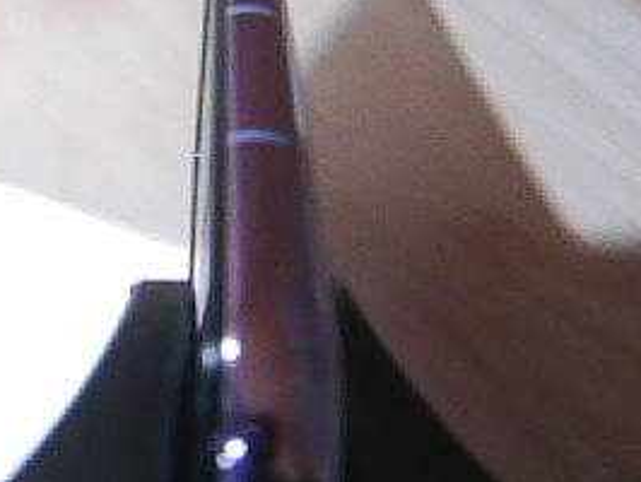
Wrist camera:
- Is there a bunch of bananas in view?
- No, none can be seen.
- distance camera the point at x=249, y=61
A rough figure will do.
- 10 cm
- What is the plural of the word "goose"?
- Geese
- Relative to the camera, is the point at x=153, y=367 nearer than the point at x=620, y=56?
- yes
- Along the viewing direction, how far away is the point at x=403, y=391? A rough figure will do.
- 10 cm
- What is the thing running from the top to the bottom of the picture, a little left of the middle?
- A shiny, dark reddish strip or bar
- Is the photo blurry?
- Yes, most of the photo is blurry.
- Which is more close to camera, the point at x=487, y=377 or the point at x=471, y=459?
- the point at x=471, y=459
